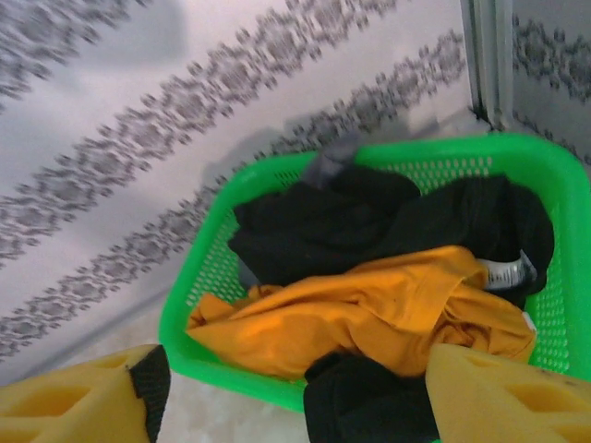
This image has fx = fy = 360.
camera-to-wall at (138, 157) distance (inches) ... 16.6
more distant of the orange t-shirt at (370, 309) / the surface at (208, 268) ... surface at (208, 268)
the surface at (433, 209) z distance from camera (inches) ... 11.6
